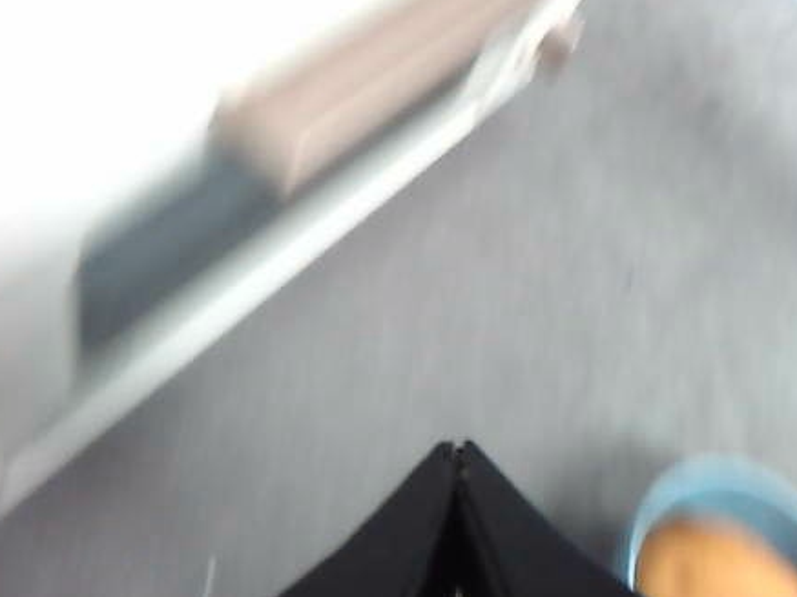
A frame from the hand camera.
(1) If I wanted my jaws lined up with the blue bowl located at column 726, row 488, how far would I slide sideways, in cm? Round it. Just the number. Use signs: + is right.
Solution: 13
(2) Tell me whether the lumpy orange-brown potato is above or below the gripper axis in the wrist view, and how far. (Unit: cm) Round it. Just the number. Use signs: + is down.
Solution: 16
(3) how much further forward from the jaw tips to the blue bowl
(Unit: cm) Round it. Just the number.
Solution: 23
